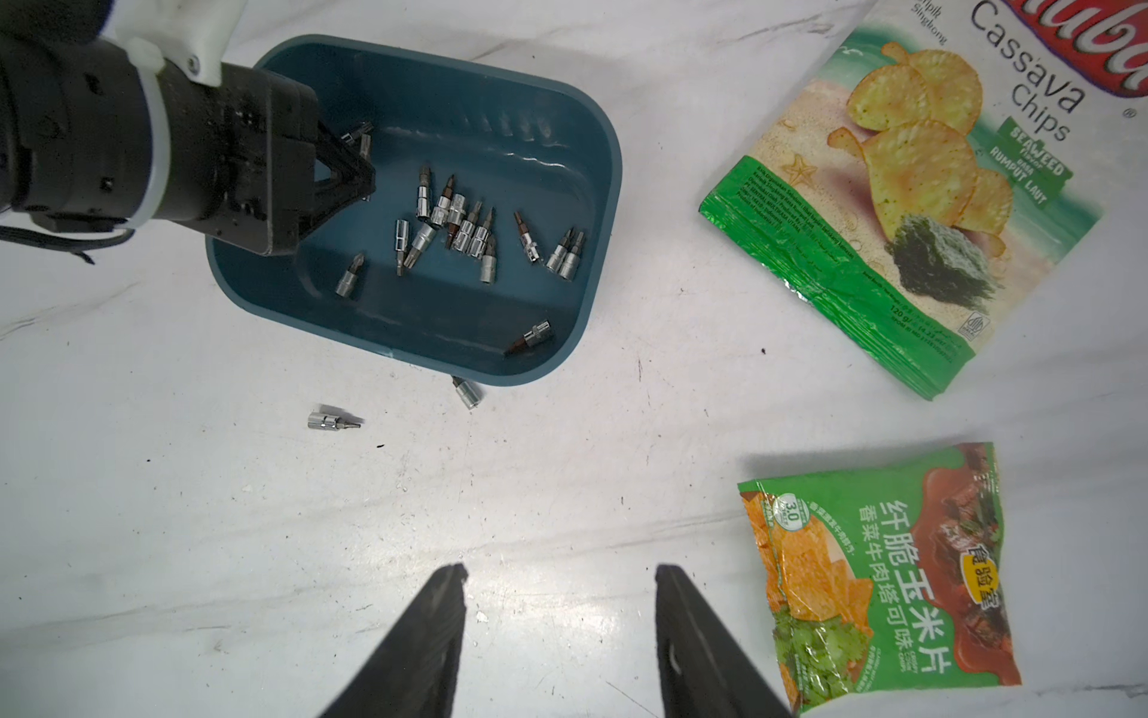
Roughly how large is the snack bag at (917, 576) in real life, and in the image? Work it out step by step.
True span ≈ 13.2 cm
Endpoints: (768, 600), (999, 563)
Span in the image = √((999 − 768)² + (600 − 563)²) = 234 px
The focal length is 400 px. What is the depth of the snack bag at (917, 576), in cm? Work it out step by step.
Depth = focal length × true span / span in the image = 400 × 13.2 / 234 = 22.6 cm
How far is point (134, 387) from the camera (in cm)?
32.2
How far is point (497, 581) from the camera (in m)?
0.287
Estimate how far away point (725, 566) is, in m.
0.272
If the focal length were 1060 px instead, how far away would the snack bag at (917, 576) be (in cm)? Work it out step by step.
Depth = focal length × true span / span in the image = 1060 × 13.2 / 234 = 59.8 cm
